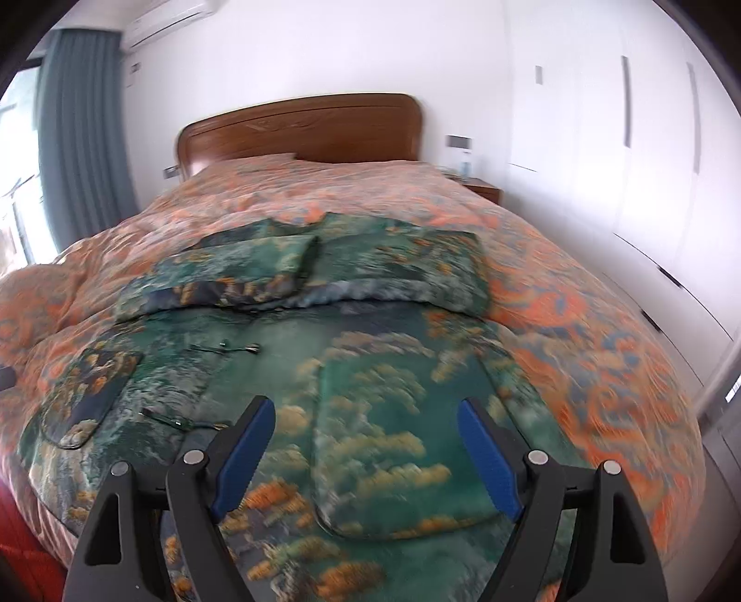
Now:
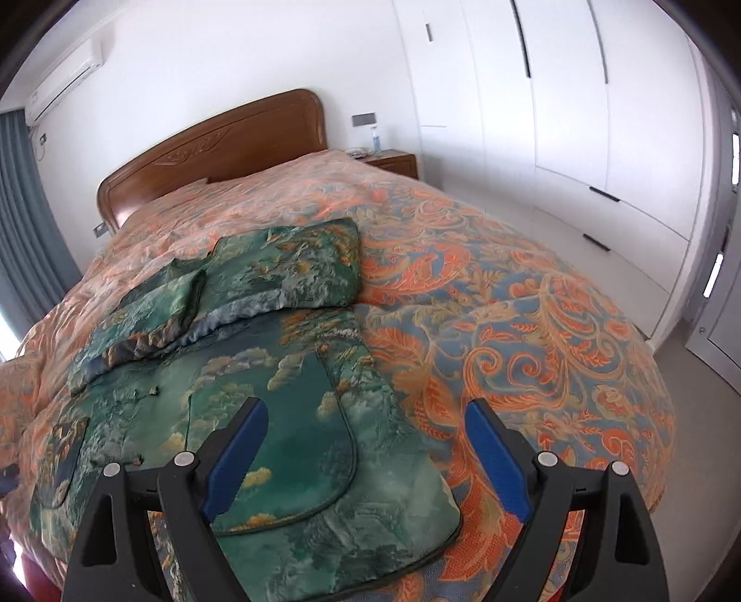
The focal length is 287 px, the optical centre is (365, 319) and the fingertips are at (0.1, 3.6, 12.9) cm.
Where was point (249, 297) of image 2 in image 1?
[388, 280]
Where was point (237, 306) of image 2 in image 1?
[373, 285]
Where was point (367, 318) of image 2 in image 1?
[500, 335]
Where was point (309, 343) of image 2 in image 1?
[462, 344]
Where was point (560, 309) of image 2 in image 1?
[653, 369]
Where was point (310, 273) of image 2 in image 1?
[452, 276]
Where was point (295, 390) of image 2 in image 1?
[462, 387]
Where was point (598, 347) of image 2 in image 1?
[673, 407]
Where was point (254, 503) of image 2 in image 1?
[428, 503]
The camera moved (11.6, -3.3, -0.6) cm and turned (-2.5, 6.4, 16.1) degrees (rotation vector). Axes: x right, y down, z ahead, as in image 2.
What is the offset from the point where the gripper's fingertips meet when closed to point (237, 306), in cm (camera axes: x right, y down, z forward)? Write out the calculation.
In image 1: (373, 285)
Lens distortion: too large to triangulate
Estimated depth ≈ 32.7 cm
Right of the camera ≈ -15.7 cm
Down from the camera ≈ -1.5 cm
From the fingertips = (right, down, depth) - fingertips = (-15.7, -1.5, 32.7) - (0.1, 3.6, 12.9) = (-15.8, -5.1, 19.8) cm
Between the fingers? no
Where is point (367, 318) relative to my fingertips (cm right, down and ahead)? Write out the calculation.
In image 1: (500, 335)
Lens distortion: too large to triangulate
Estimated depth ≈ 32.1 cm
Right of the camera = (x - centre x) · depth / focal length = (367 - 365) · 32.1 / 287 = 0.2 cm
Down from the camera = (y - centre y) · depth / focal length = (318 - 319) · 32.1 / 287 = -0.1 cm
From the fingertips = (right, down, depth) - fingertips = (0.2, -0.1, 32.1) - (0.1, 3.6, 12.9) = (0.1, -3.7, 19.2) cm
Between the fingers? no
